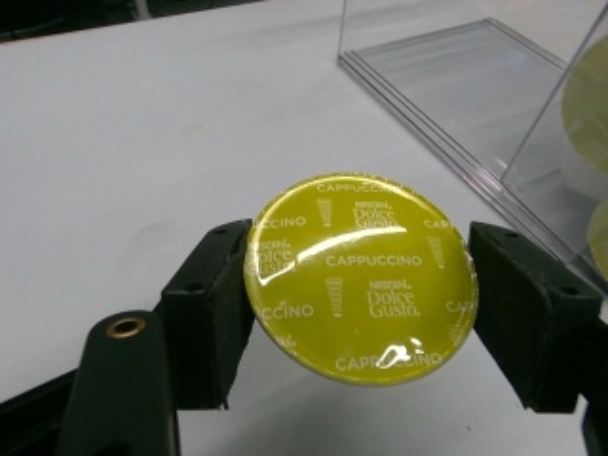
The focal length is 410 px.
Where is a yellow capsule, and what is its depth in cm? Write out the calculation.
Location: (360, 276)
Edge pixels: (246, 280), (475, 280)
Apparent span = 475 − 246 = 229 px
Real span ≈ 5.1 cm
Depth = focal length × real span ÷ apparent span = 410 × 5.1 ÷ 229 = 9.1 cm
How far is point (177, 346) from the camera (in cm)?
7.2
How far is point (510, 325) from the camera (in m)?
0.082
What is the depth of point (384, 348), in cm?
8.5
